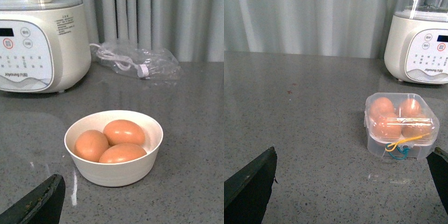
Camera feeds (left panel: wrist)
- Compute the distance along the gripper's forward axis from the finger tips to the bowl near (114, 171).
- I'd say 124 millimetres.
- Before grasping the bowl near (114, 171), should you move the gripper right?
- nope
